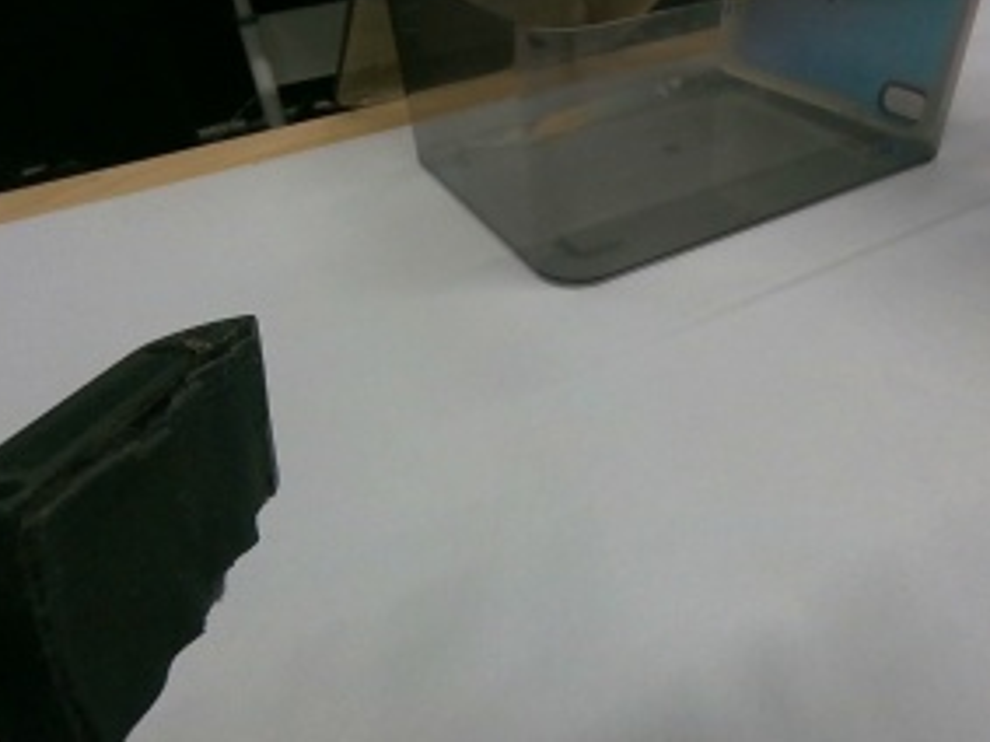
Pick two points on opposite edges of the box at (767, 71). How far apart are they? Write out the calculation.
True span ≈ 25.1 cm
Edge pixels: (415, 123), (962, 43)
Apparent span = sqrt((962 - 415)^2 + (123 - 43)^2) = 553 px
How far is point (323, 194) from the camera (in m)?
0.374
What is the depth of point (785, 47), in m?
0.286
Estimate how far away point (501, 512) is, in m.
0.211
